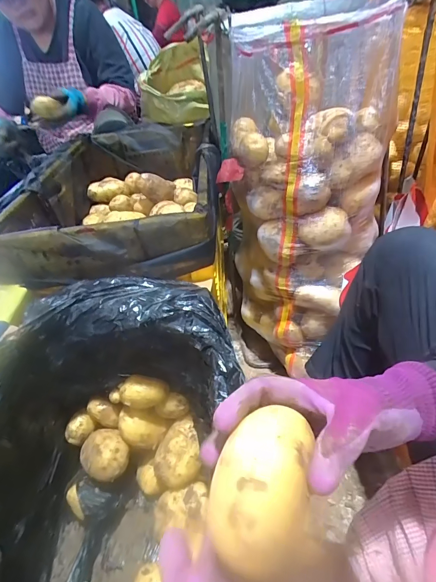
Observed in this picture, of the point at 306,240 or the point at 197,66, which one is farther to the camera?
the point at 197,66

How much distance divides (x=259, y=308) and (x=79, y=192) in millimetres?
627

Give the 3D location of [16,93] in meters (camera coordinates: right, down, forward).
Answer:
(-0.804, -0.787, 1.339)

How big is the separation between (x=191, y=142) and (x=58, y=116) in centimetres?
39.5

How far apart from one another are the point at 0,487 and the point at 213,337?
1.242 feet

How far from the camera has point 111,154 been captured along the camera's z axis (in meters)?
1.065

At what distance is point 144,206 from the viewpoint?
0.931 meters

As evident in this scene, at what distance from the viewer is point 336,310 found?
681 millimetres

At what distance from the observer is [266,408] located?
23.2 cm

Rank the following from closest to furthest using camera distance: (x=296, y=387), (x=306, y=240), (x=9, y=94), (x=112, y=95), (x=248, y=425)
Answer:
(x=248, y=425) → (x=296, y=387) → (x=306, y=240) → (x=112, y=95) → (x=9, y=94)

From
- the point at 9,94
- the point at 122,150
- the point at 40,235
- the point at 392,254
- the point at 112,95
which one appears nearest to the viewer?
the point at 392,254

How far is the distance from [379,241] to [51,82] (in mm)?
1390

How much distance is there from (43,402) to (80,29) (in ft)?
4.379

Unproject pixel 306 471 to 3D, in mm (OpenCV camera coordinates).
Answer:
(54, 111, 206)

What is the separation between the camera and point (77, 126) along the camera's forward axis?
1.351 m

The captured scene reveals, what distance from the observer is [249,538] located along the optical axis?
0.626 ft

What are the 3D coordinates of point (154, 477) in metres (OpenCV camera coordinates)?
(-0.112, 0.330, 0.594)

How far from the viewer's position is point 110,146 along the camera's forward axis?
1.060 m

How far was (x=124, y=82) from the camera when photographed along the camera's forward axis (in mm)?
1262

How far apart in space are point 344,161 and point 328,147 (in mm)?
39

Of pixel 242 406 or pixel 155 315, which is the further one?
pixel 155 315

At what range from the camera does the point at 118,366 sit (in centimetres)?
59.8

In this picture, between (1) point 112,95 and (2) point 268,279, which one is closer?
(2) point 268,279
